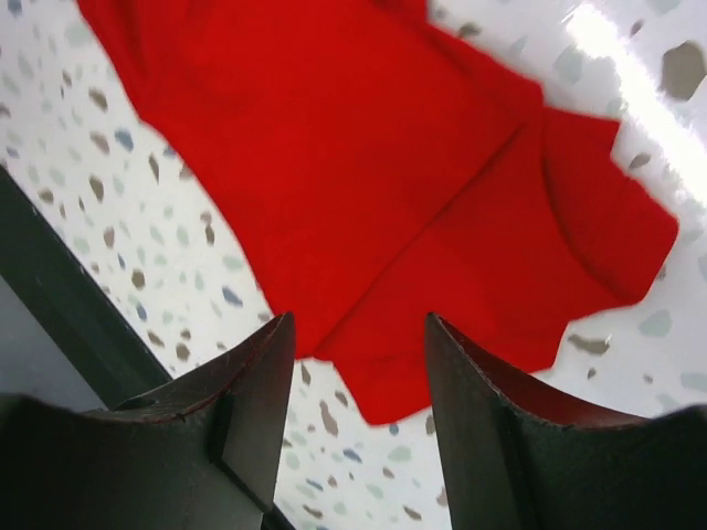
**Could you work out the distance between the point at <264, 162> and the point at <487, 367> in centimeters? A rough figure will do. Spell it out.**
nineteen centimetres

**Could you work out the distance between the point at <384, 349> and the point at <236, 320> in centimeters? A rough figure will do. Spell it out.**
thirteen centimetres

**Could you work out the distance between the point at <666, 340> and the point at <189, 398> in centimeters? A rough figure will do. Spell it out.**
twenty-two centimetres

